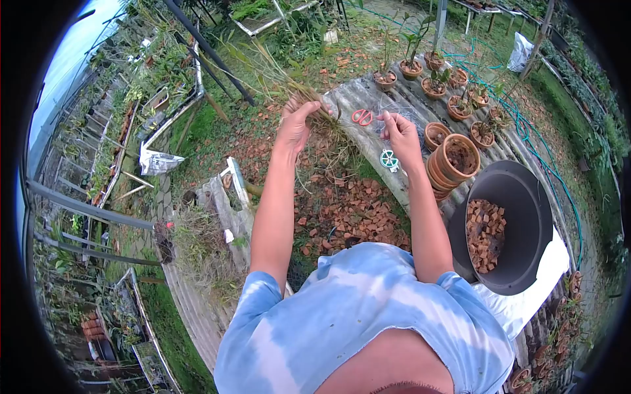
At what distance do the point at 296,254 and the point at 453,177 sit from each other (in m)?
1.22

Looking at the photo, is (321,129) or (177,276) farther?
(177,276)

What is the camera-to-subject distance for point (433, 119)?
930 millimetres

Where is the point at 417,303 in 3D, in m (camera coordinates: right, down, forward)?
(0.115, 0.131, 0.218)

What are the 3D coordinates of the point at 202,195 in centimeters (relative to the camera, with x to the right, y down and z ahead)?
(-78.2, -3.8, 109.5)

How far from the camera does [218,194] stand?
1.07 m

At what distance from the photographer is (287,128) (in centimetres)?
36.7

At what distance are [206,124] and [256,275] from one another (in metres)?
2.35

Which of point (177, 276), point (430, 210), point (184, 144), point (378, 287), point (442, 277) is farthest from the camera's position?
point (184, 144)

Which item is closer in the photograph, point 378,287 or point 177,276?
point 378,287

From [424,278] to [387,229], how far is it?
1.05 m

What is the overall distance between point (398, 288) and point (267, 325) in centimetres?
18.8

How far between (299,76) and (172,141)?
71.93 inches

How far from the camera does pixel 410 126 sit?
1.271 ft

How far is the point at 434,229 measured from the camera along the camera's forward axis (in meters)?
0.38

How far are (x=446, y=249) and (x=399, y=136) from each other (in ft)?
0.85

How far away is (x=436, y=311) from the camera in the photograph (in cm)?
20.3

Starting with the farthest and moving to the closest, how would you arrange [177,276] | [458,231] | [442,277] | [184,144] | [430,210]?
[184,144] → [177,276] → [458,231] → [430,210] → [442,277]

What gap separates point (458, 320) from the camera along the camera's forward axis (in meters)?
0.19

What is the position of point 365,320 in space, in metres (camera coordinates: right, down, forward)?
(0.042, 0.134, 0.196)

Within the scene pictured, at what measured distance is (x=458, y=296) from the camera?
24.9cm

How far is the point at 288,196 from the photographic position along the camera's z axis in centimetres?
40.6

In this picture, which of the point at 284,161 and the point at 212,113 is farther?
the point at 212,113
